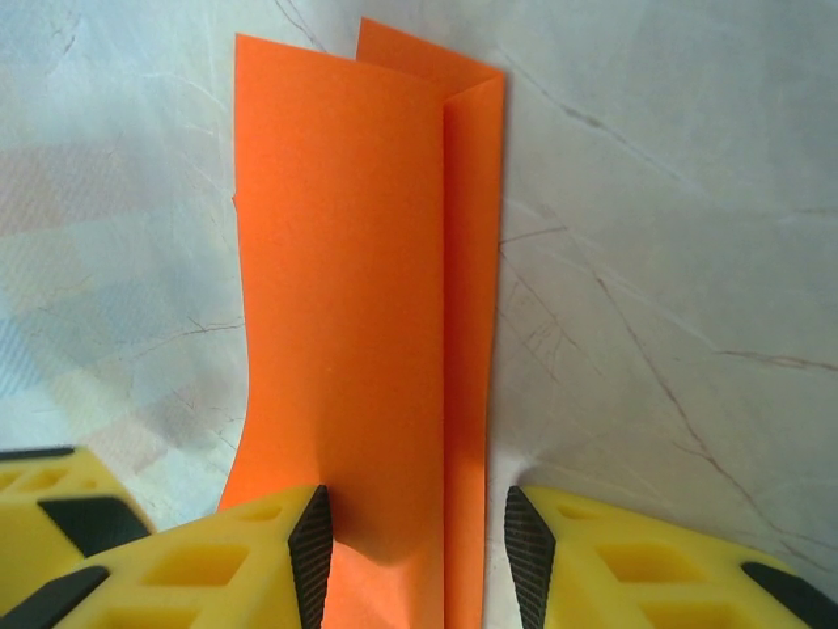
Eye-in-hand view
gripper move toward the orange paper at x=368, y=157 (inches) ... left by 0.3; up by 2.4; forward by 0.0
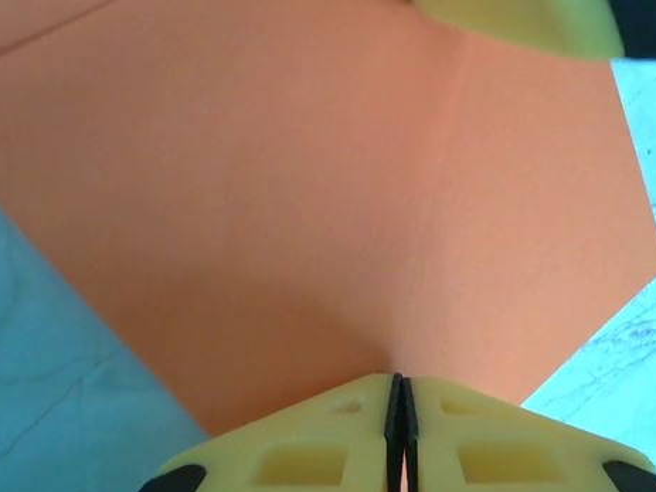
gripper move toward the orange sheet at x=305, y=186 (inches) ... left by 0.5; up by 1.5; forward by 0.2
